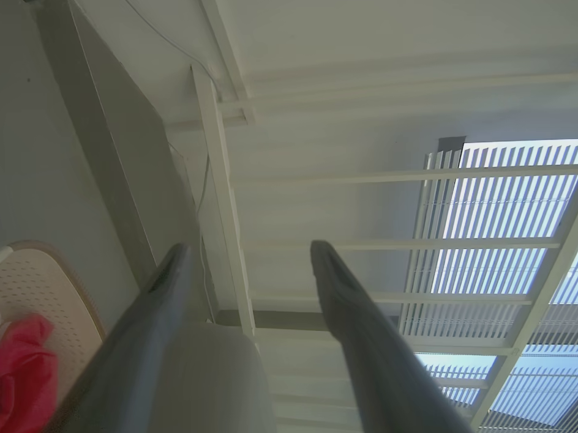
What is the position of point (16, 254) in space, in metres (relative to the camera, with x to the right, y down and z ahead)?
(-0.339, 0.047, 0.331)

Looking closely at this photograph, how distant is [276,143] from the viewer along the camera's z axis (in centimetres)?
102.7

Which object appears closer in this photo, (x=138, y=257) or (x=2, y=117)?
(x=2, y=117)

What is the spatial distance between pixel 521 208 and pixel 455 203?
0.659 ft

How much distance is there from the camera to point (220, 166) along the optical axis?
0.767m

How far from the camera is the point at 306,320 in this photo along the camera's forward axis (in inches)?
50.92

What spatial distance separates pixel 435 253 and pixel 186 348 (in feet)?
2.698

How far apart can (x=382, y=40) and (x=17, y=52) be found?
2.235 feet

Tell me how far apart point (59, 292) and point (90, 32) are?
0.495 meters

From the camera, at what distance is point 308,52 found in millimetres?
644

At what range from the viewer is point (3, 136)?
43.5 cm

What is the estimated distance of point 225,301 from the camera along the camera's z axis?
1344mm

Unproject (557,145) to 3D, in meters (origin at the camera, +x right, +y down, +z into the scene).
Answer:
(0.844, -0.222, 0.990)

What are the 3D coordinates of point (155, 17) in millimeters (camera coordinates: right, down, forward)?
(-248, -375, 538)

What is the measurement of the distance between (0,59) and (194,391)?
0.721 m

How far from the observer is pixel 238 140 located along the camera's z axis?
3.266ft

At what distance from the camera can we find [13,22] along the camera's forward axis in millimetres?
459

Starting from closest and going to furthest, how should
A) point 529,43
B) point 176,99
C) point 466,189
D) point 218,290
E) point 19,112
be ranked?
point 19,112, point 529,43, point 176,99, point 466,189, point 218,290

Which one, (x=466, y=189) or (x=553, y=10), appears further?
(x=466, y=189)

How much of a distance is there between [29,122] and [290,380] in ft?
4.157

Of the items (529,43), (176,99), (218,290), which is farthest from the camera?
(218,290)

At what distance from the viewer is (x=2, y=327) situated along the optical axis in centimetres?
37.5

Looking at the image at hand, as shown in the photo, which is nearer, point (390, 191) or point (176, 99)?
point (176, 99)
